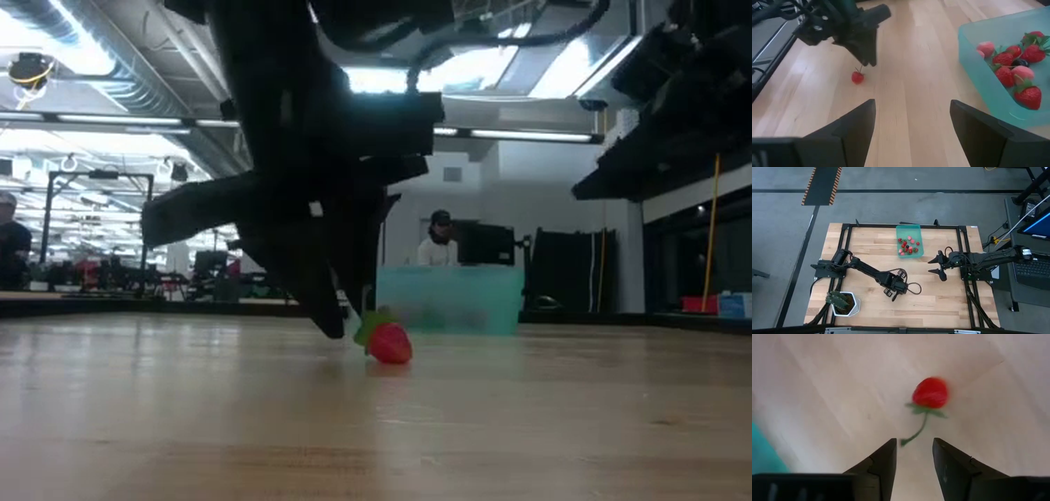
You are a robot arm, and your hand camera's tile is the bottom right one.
State the gripper-frame displacement from the fingertips to the lone red strawberry at pixel column 930, row 393. No need to be exact. Use a full sentence.

In the end effector's own frame, reaching the lone red strawberry at pixel column 930, row 393 takes a move of 1cm right, 4cm up and 1cm forward.

